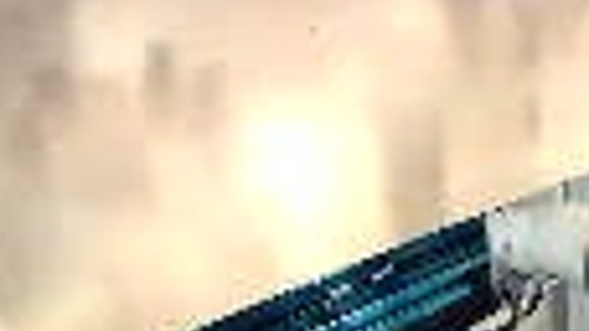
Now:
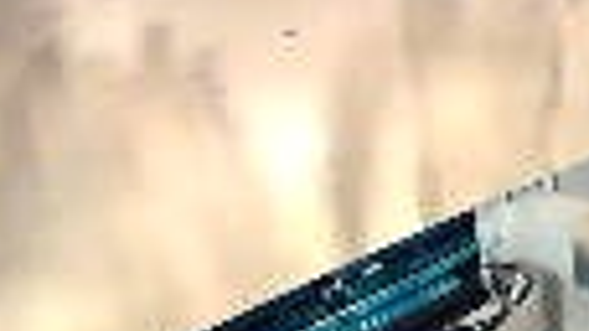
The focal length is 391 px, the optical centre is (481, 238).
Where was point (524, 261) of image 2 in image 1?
[534, 266]
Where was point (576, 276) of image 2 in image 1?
[586, 283]
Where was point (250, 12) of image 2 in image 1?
[268, 12]
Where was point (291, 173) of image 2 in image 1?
[304, 170]
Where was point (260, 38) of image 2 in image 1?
[278, 37]
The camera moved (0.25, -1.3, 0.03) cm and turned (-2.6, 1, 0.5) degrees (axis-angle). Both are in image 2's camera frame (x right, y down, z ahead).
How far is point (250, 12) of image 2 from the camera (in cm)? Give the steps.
Same point in image 1: (268, 12)
Lens distortion: too large to triangulate
Depth ≈ 20.5 cm
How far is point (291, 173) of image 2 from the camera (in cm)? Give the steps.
Same point in image 1: (304, 170)
Lens distortion: too large to triangulate
Depth ≈ 26.1 cm
